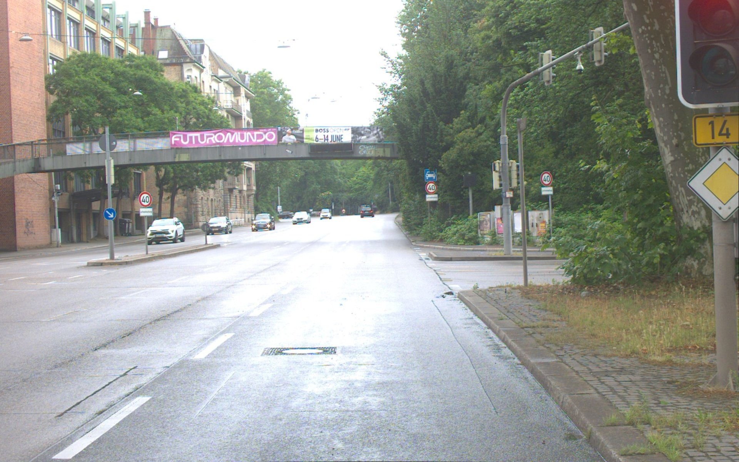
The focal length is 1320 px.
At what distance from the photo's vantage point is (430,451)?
27.7ft

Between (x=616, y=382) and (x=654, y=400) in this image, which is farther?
(x=616, y=382)

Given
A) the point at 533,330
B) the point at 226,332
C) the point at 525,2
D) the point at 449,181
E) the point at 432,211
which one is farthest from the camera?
the point at 432,211

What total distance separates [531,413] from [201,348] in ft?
19.7

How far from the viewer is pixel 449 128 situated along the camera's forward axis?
62437 mm

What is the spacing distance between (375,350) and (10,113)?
67.3m

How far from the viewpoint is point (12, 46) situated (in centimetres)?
7795

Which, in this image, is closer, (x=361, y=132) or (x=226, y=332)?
(x=226, y=332)

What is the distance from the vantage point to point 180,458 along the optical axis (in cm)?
826

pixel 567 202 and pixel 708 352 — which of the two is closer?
pixel 708 352

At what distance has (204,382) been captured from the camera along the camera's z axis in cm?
1208

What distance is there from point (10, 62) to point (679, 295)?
209 feet

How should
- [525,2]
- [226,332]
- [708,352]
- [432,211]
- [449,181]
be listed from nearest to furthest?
[708,352]
[226,332]
[525,2]
[449,181]
[432,211]

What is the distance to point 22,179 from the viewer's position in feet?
256

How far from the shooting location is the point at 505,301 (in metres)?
20.4

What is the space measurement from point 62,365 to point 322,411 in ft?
14.8

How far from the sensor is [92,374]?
12.9m

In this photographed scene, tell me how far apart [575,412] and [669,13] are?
14121 millimetres

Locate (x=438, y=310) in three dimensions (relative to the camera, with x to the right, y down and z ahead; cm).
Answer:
(111, 131, 2053)

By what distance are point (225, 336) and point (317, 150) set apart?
5815 cm

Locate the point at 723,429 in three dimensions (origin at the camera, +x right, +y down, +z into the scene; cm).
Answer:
(227, 129, 841)

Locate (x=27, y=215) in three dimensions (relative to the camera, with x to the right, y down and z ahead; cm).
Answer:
(-2011, -65, 7802)

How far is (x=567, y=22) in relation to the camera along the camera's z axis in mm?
54488
